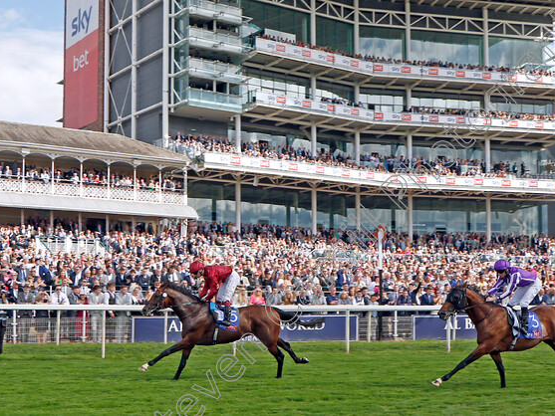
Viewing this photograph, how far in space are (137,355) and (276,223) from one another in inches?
1094

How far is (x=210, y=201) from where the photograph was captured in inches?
1564

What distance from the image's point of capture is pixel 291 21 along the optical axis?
1726 inches

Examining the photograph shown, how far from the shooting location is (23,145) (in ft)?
102

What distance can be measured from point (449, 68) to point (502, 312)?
36.0 meters

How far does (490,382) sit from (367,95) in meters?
36.3

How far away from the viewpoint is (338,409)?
8755 mm

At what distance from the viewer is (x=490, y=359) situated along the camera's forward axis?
46.3ft

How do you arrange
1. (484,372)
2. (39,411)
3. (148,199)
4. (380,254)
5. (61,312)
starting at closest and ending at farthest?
(39,411)
(484,372)
(61,312)
(380,254)
(148,199)

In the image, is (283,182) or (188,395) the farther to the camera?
(283,182)

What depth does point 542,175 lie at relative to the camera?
146ft

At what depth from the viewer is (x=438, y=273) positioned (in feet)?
89.8

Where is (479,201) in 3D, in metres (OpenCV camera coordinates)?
(11.45, -0.37, 47.23)

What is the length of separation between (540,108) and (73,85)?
2686cm

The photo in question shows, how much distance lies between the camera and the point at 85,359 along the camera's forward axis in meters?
13.6

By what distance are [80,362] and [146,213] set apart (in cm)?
2057

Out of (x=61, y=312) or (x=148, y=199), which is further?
(x=148, y=199)

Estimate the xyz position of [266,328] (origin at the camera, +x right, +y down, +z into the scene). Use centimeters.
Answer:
(-15, 164, 1132)

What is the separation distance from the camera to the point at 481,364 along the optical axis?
13268 millimetres

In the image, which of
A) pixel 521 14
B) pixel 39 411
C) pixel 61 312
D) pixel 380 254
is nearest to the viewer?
pixel 39 411

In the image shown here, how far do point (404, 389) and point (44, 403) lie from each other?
423cm

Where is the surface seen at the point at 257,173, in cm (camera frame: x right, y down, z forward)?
(-89, -154, 3741)
